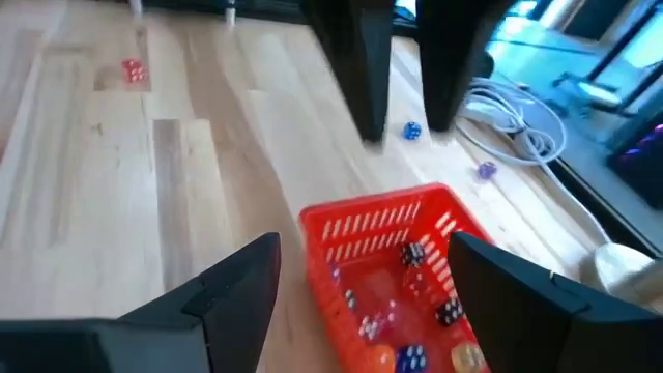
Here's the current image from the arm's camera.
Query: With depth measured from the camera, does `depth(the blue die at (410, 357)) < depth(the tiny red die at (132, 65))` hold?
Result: yes
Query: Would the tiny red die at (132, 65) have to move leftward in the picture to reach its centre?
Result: no
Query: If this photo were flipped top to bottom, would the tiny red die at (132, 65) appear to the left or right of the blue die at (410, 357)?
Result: left
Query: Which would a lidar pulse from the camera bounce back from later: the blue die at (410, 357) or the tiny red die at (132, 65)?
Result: the tiny red die
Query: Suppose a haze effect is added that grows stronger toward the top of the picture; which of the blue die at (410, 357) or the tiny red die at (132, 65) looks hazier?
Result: the tiny red die
